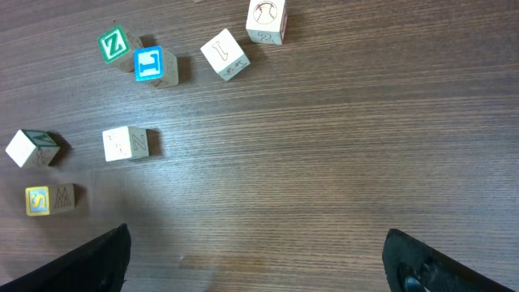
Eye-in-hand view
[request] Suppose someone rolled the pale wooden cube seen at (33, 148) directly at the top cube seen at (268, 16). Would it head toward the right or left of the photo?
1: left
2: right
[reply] 2
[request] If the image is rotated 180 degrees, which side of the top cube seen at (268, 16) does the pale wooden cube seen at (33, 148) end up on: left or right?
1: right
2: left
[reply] 1
